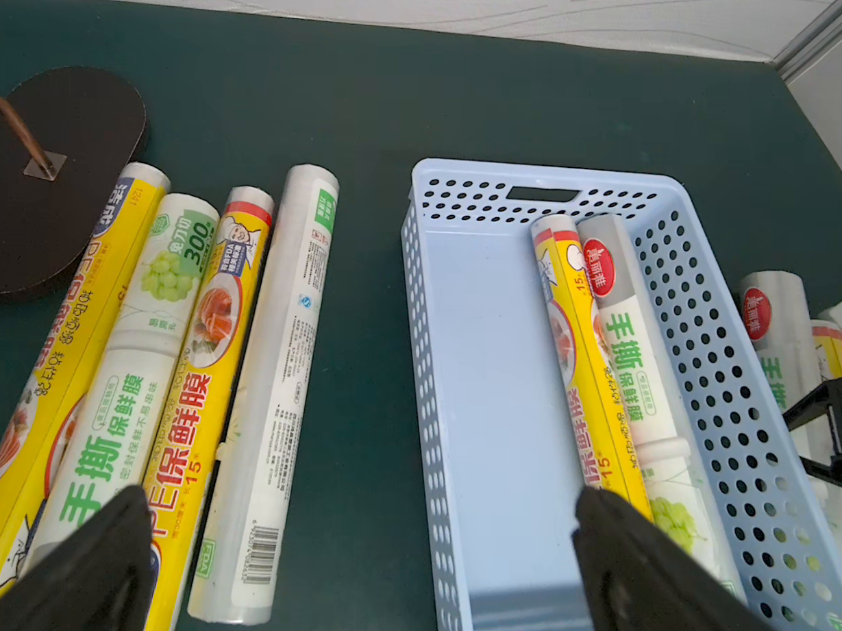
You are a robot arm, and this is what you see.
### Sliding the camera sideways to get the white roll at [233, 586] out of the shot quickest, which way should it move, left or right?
right

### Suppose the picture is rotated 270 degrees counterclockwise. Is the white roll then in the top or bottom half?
top

